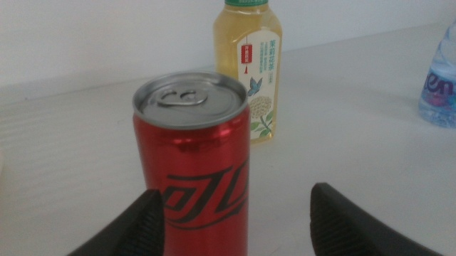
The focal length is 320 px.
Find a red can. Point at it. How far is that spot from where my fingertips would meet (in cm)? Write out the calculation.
Where the fingertips would meet: at (238, 211), depth ~ 11.9 cm
Red can: at (192, 121), depth ~ 13.8 cm
Forward = object depth - fingertip depth = 13.8 - 11.9 = 1.9 cm
Right of the fingertips ~ -1.9 cm
Down from the fingertips ~ -3.4 cm
Distance = sqrt(forward**2 + right**2 + down**2) = sqrt(1.9**2 + (-1.9)**2 + (-3.4)**2) = 4.3 cm
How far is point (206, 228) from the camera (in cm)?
17.1
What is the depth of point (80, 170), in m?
0.33
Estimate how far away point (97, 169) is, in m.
0.33
